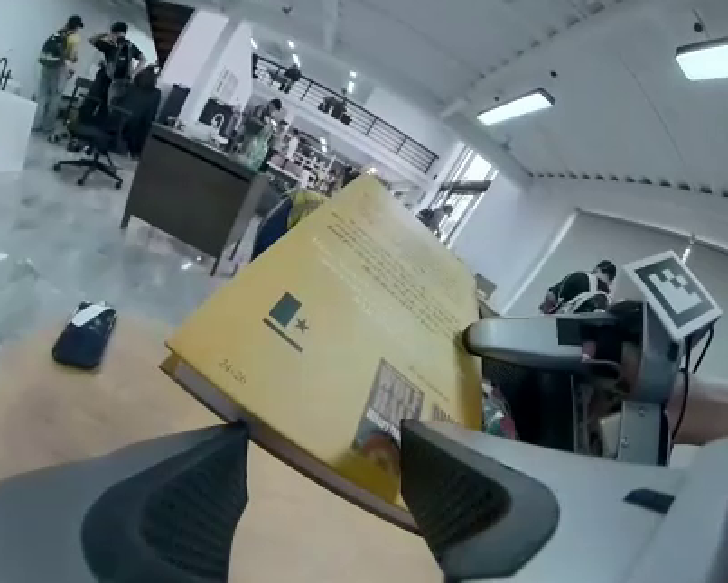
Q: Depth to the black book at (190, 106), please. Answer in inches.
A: No black book in view, so I can't say.
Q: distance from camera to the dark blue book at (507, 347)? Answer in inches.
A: I can't see the dark blue book here.
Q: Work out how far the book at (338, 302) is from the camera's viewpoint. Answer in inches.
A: Seen from the camera, the book at (338, 302) lies at a depth of 4.7 inches.
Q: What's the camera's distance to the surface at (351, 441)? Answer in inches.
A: The camera's distance to the surface at (351, 441) comes out to 3.8 inches.
